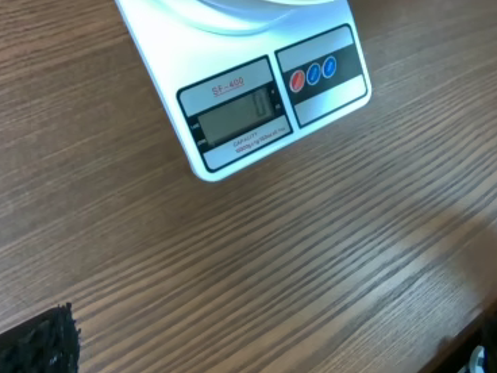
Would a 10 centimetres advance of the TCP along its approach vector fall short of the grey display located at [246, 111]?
yes
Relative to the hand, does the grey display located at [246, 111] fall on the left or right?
Left for the grey display located at [246, 111].
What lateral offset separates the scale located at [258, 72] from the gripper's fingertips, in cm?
2.1 centimetres to the left or so.
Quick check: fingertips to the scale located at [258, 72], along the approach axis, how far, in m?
0.214 metres or so.
